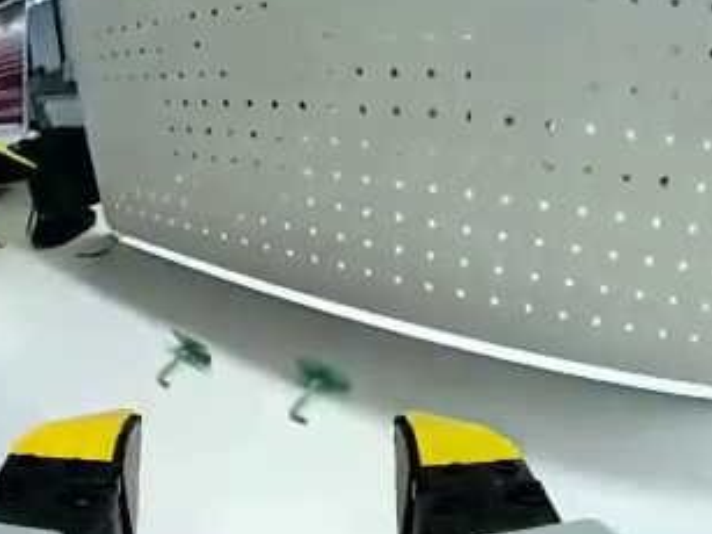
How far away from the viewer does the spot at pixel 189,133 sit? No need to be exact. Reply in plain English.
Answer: Depth: 0.42 m.
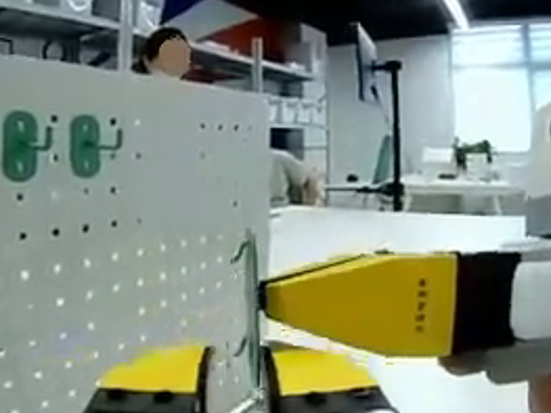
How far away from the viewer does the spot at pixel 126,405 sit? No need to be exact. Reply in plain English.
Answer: Depth: 0.08 m.
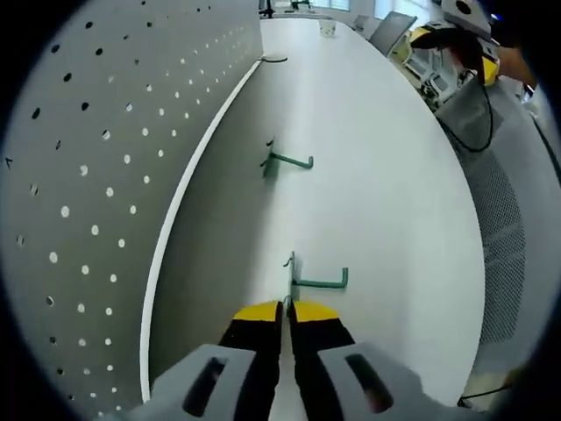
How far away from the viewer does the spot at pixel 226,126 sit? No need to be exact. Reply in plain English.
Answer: Depth: 0.20 m.
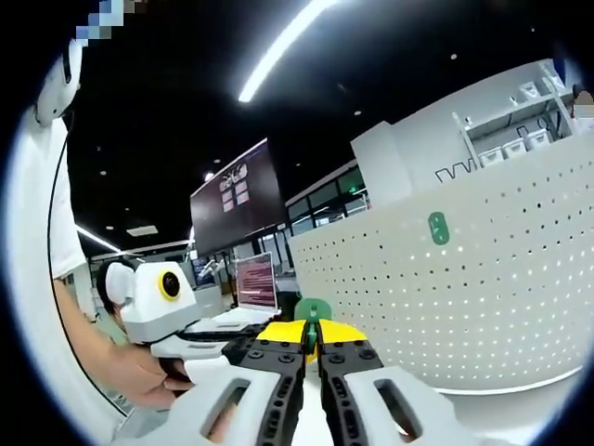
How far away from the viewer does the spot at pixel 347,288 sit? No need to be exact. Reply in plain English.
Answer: Depth: 0.37 m.
